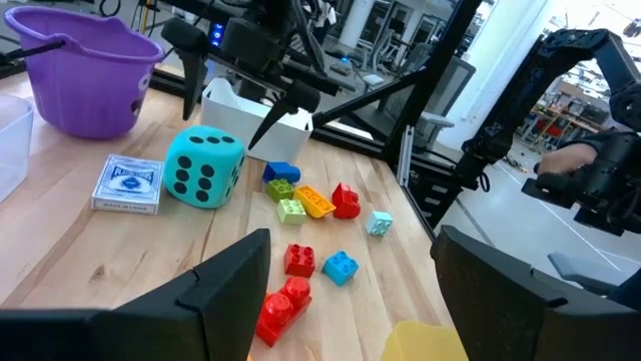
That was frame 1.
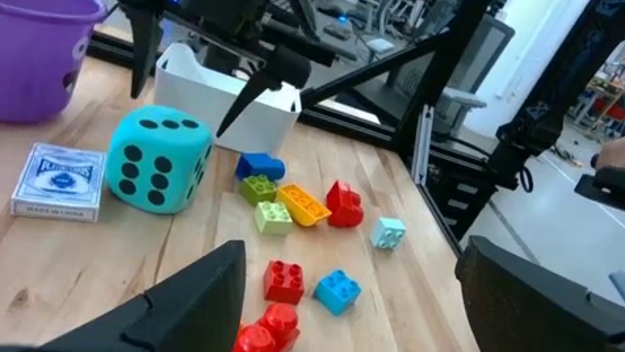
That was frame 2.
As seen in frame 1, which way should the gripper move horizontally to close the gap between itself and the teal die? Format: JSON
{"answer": "left"}
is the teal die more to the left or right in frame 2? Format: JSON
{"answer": "left"}
